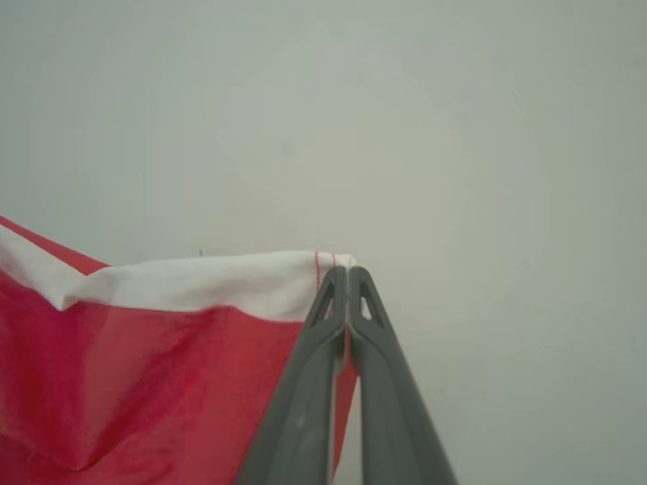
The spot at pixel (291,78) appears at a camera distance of 0.38 m.
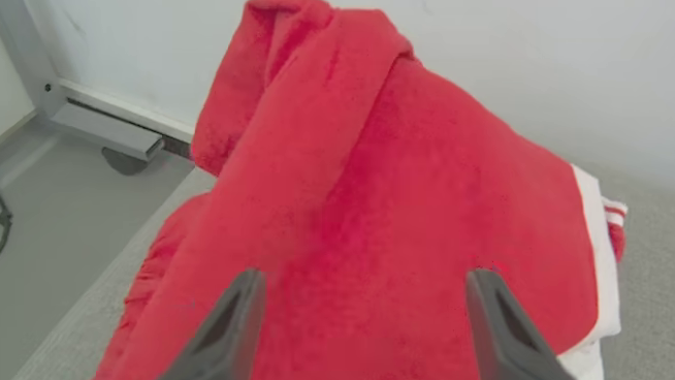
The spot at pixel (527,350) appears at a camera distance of 0.08 m.
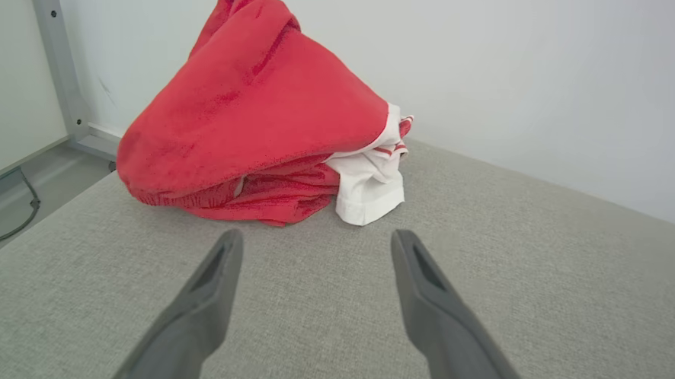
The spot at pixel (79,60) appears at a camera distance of 0.73 m.
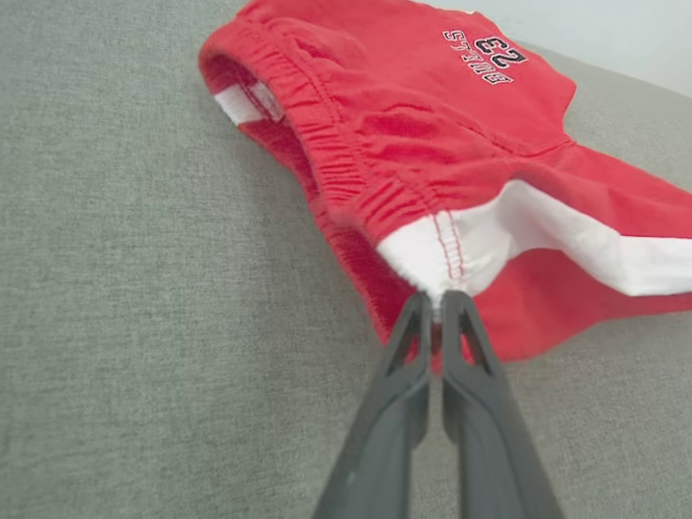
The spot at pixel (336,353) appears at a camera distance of 0.18 m.
